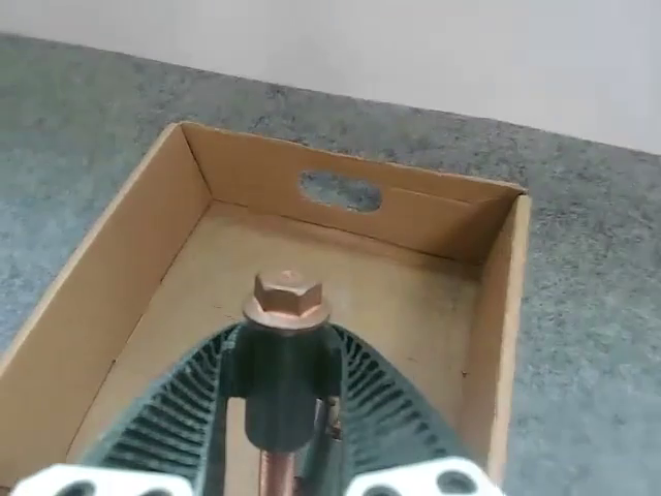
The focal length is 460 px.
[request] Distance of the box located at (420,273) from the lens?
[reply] Approximately 27.1 cm.
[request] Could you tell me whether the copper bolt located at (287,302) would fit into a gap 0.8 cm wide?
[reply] No.
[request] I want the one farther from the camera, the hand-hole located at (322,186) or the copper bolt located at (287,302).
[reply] The hand-hole.
